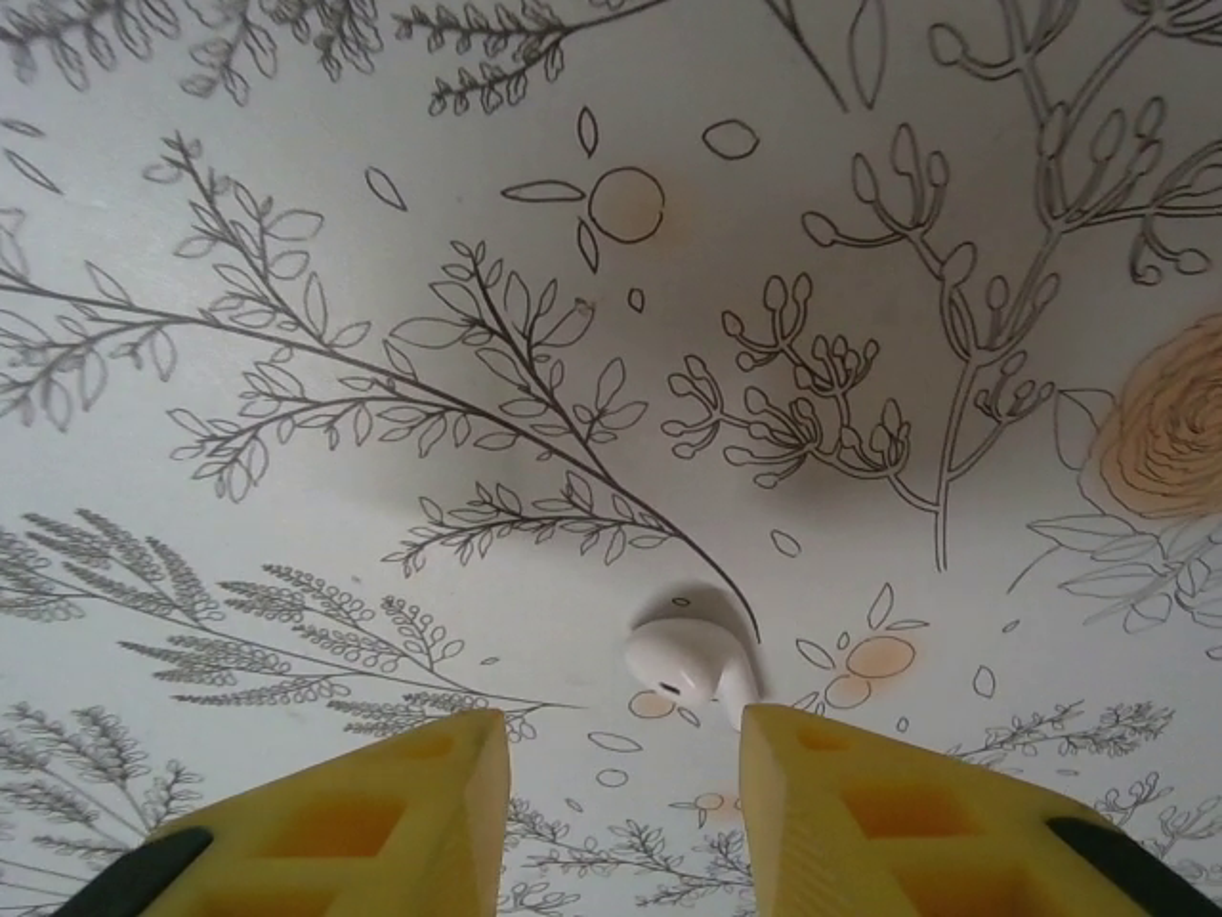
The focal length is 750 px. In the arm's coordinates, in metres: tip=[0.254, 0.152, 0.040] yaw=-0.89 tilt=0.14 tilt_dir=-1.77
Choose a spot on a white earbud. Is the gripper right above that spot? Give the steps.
White earbud: at (682, 658)
Going straight down, the gripper lands at: (605, 581)
Gap right in the image ≈ 0.012 m
Gap up in the image ≈ -0.009 m
Image right, in the arm's axes = (cos(yaw), sin(yaw)) = (cos(-0.89), sin(-0.89)) = (0.629, -0.777)
Image up, in the arm's axes = (-sin(yaw), cos(yaw)) = (0.777, 0.629)
Move = gap right * image right + gap up * image up = 0.012 * (0.629, -0.777) + (-0.009) * (0.777, 0.629) = (0.001, -0.015) m
Goal = tip + move = (0.254, 0.152) + (0.001, -0.015) = (0.255, 0.137) m
Length of the move = sqrt(0.001^2 + (-0.015)^2) = 0.015 m
Lined up (within 0.02 m)? 0.015 < 0.02, so yes
